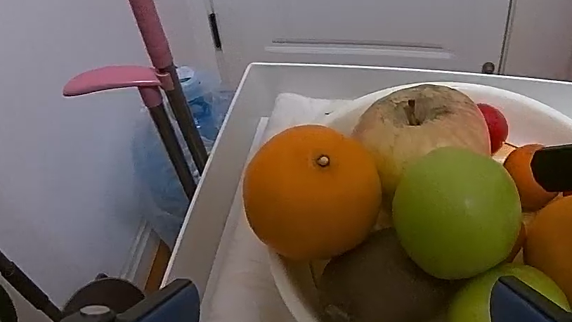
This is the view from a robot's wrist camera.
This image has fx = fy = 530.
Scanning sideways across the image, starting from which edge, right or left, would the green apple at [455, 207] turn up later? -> left
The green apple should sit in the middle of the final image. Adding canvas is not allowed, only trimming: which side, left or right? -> left
